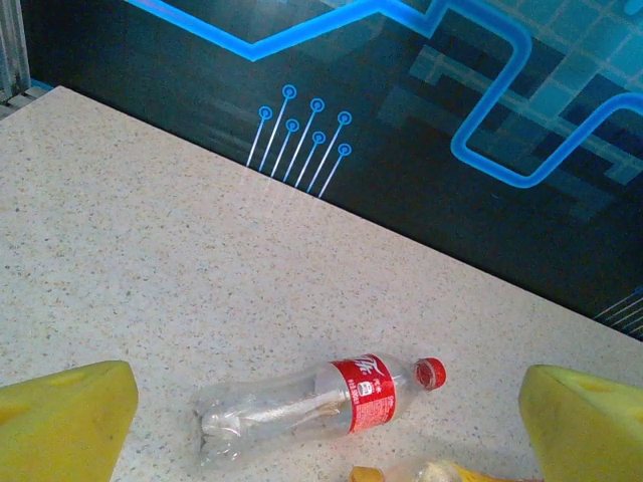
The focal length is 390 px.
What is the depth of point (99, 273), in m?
0.362
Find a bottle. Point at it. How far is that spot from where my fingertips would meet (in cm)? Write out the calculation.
Where the fingertips would meet: at (326, 384), depth ~ 9.3 cm
Bottle: at (244, 421), depth ~ 28.8 cm
Forward = object depth - fingertip depth = 28.8 - 9.3 = 19.5 cm
Right of the fingertips ~ -5.8 cm
Down from the fingertips ~ 10.0 cm
Total distance = sqrt(forward**2 + right**2 + down**2) = sqrt(19.5**2 + (-5.8)**2 + 10.0**2) = 22.7 cm
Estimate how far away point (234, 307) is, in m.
0.394
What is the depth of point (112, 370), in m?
0.085
